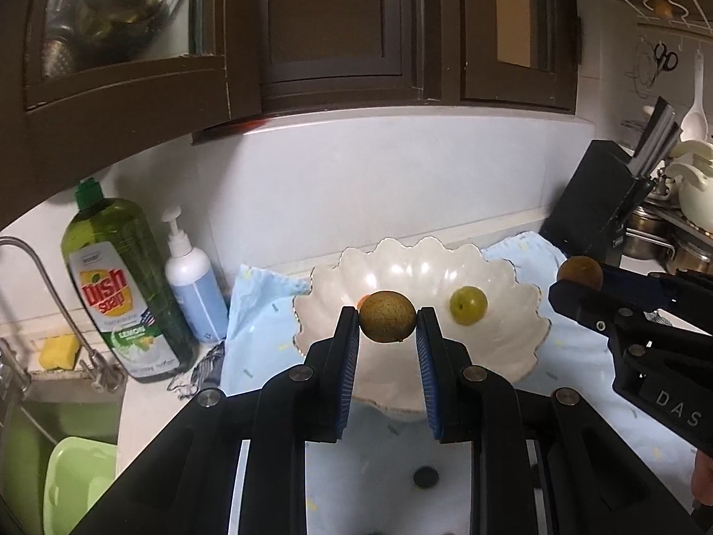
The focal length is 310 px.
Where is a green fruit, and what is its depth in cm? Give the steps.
Pixel: (467, 303)
Edge pixels: (451, 313), (485, 296)
Size in the image = √((485 − 451)² + (313 − 296)²) = 38 px
Physical size ≈ 4.7 cm
Distance = focal length × physical size ÷ size in the image = 310 × 4.7 ÷ 38 = 38.3 cm
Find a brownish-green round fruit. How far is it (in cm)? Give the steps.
Pixel: (386, 312)
Edge pixels: (359, 316), (415, 316)
Size in the image = 415 − 359 = 56 px
Physical size ≈ 2.2 cm
Distance = focal length × physical size ÷ size in the image = 310 × 2.2 ÷ 56 = 12.2 cm
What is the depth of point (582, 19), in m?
0.475
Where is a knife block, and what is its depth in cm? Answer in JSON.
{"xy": [586, 223], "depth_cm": 46.0}
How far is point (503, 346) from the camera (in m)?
0.324
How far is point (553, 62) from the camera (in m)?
0.523
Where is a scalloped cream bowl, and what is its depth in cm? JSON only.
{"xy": [503, 343], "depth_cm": 32.7}
